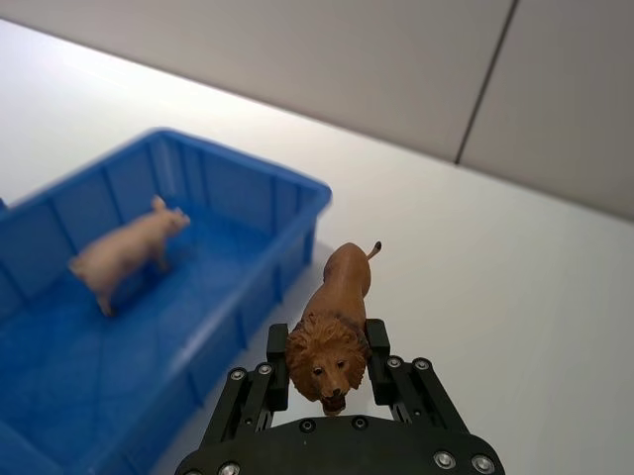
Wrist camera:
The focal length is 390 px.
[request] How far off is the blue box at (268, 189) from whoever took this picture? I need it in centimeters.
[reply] ~32.5 cm.
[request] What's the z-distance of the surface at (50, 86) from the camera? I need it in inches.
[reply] ~21.8 in.
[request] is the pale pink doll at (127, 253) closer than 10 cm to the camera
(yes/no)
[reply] No.
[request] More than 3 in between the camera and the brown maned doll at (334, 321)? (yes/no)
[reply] Yes.
